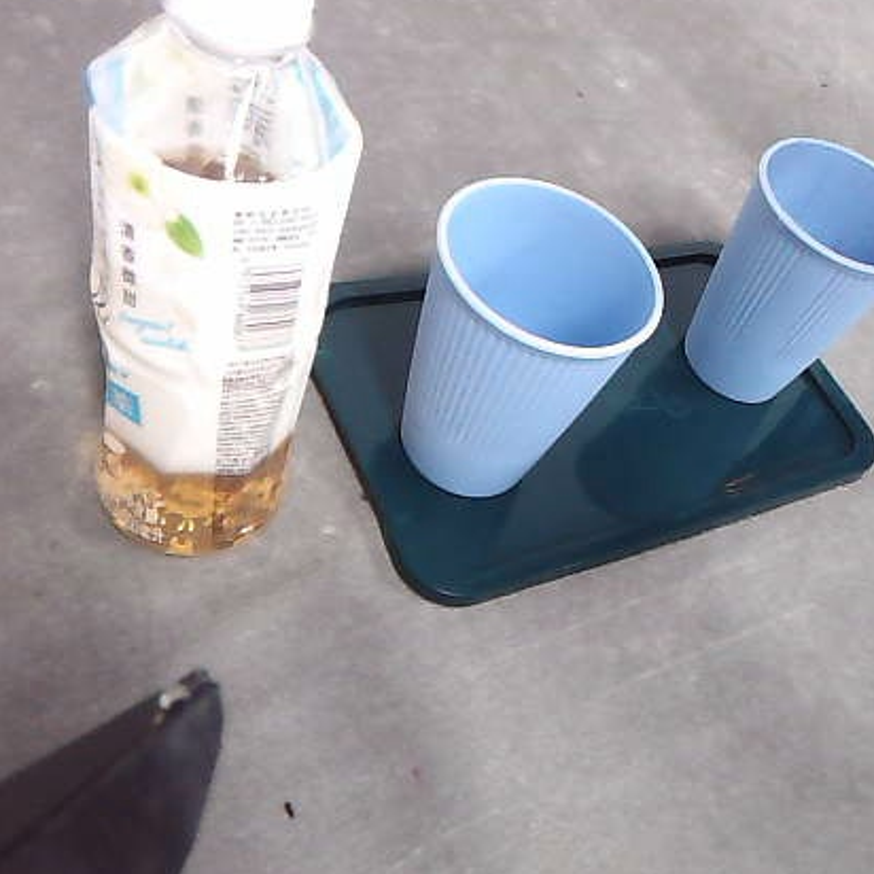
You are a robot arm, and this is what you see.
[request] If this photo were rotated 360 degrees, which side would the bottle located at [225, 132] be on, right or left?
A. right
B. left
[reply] B
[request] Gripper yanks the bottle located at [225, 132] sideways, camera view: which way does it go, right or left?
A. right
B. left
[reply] A
